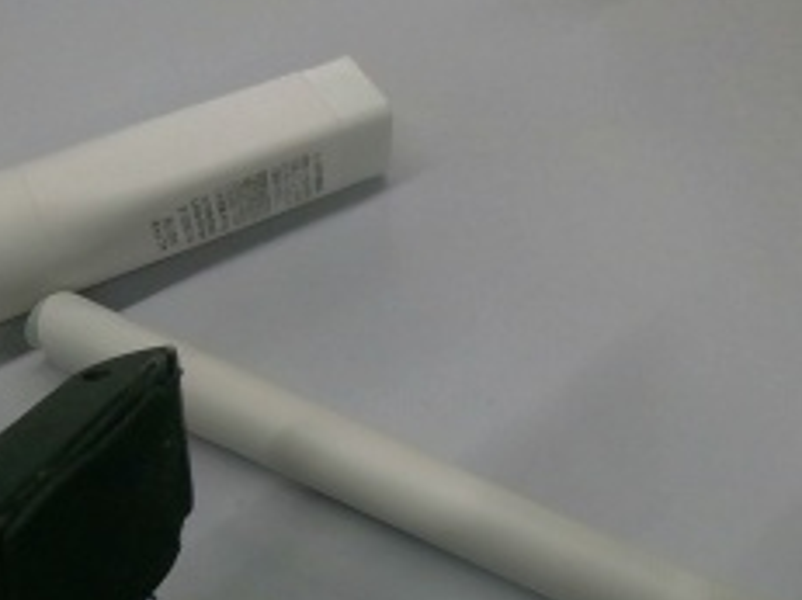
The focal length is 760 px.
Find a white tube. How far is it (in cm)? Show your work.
Pixel: (78, 216)
Edges: (125, 132), (166, 254)
Span in the image = sqrt((166 - 125)**2 + (254 - 132)**2) = 129 px
True span ~ 2.3 cm
Distance from the camera = focal length * true span / span in the image = 760 * 2.3 / 129 = 13.6 cm
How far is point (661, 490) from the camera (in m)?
0.132
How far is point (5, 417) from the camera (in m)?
0.129
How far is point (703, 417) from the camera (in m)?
0.140
